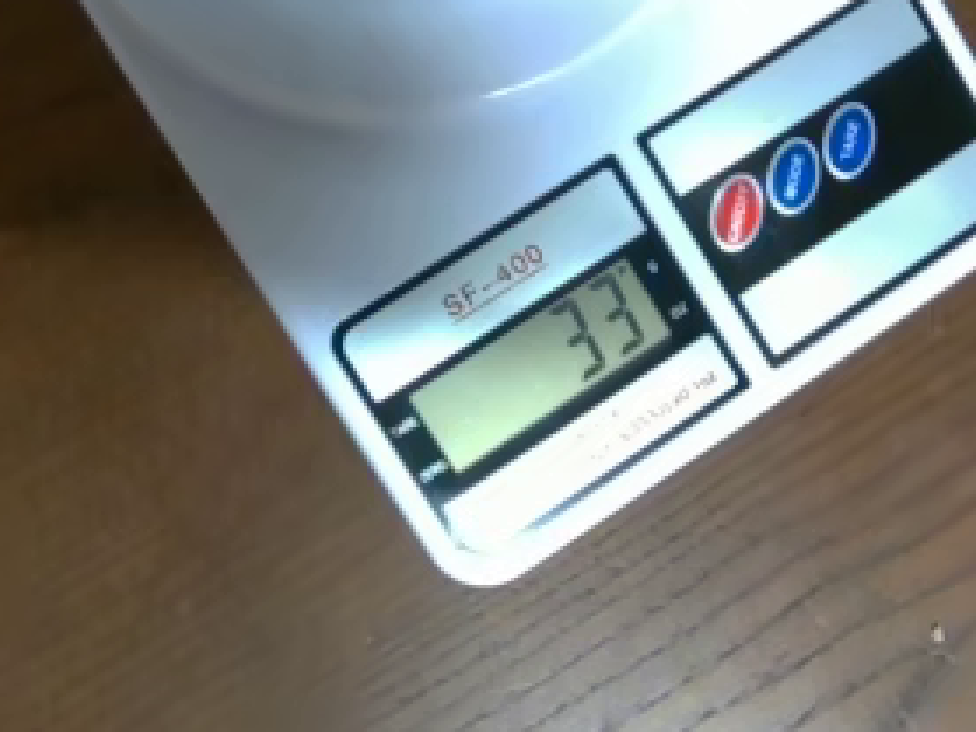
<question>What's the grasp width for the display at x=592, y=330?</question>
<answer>Roughly 1.7 centimeters.</answer>
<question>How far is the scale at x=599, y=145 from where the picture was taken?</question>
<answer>Roughly 22.8 centimeters.</answer>
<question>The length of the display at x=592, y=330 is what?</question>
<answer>Roughly 5.1 centimeters.</answer>
